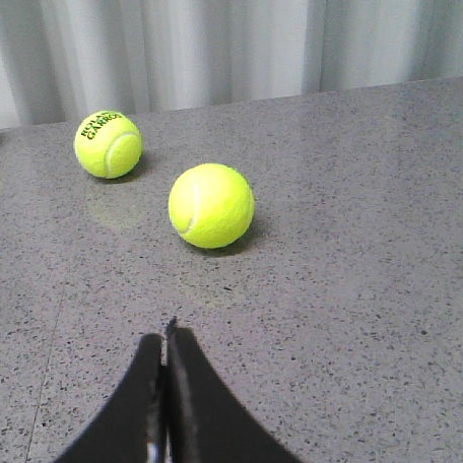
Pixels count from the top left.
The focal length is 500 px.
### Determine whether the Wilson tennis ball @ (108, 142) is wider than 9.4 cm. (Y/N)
N

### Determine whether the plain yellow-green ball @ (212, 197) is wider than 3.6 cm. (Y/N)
Y

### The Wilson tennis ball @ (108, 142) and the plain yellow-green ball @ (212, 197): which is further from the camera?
The Wilson tennis ball

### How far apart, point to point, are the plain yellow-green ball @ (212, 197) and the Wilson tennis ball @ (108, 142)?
15.2 cm

